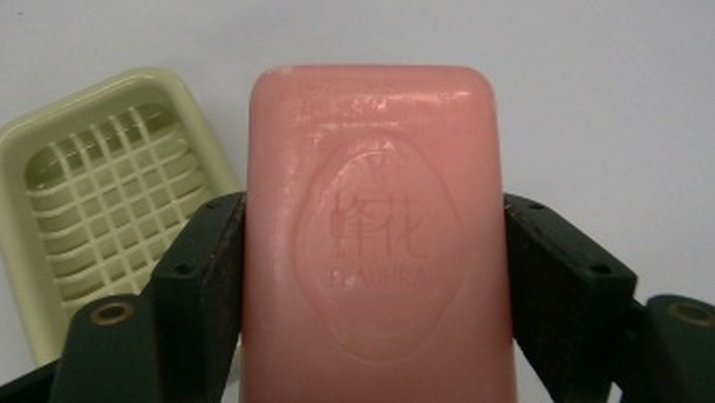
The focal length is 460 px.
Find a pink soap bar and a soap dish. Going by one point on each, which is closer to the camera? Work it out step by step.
Pink soap bar: at (378, 336), depth ≈ 8.1 cm
Soap dish: at (104, 167), depth ≈ 18.8 cm
Comparison: 8.1 < 18.8
Answer: pink soap bar
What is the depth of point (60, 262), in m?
0.17
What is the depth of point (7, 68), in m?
0.23
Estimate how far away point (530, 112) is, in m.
0.21
